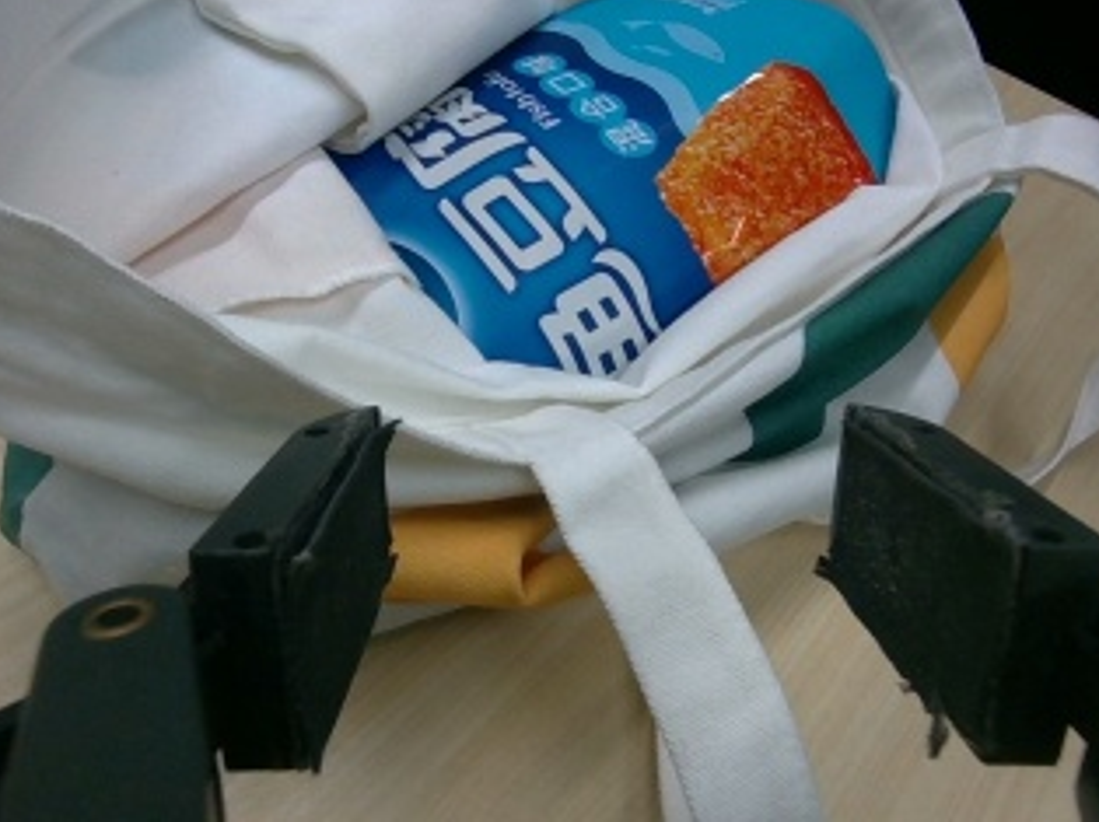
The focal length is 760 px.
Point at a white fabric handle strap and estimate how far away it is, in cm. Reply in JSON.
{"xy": [715, 694], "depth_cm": 12.9}
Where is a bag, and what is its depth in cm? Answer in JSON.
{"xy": [141, 302], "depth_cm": 12.1}
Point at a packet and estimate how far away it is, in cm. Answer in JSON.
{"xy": [670, 127], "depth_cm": 23.3}
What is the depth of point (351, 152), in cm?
22.0
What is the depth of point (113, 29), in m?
0.19
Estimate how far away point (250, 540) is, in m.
0.07
